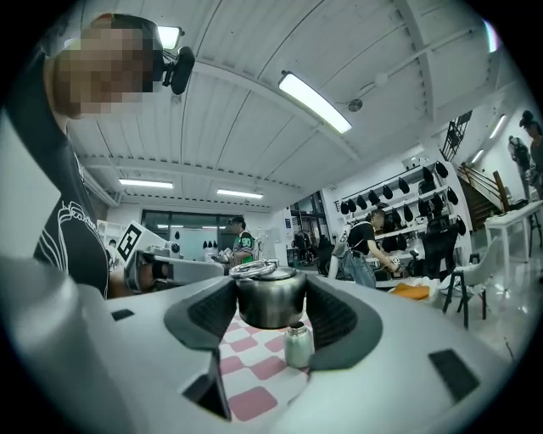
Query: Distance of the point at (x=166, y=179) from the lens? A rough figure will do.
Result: Approx. 2.5 m
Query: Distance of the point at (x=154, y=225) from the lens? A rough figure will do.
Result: Approx. 3.2 m
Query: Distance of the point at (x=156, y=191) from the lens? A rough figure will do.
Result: Approx. 2.9 m
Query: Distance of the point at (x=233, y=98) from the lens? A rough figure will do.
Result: Approx. 1.2 m
